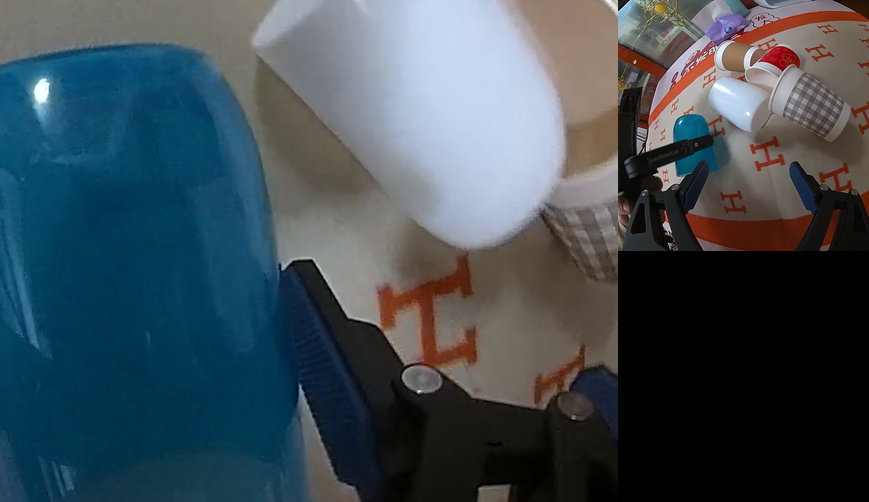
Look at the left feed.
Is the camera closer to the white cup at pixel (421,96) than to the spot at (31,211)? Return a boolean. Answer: false
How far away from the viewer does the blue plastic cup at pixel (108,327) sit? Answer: I'd say 8.7 centimetres.
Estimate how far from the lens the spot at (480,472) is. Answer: 7.2 centimetres, roughly.
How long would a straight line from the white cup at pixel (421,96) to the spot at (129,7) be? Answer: Straight line: 8.7 centimetres.
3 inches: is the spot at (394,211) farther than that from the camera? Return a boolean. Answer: true
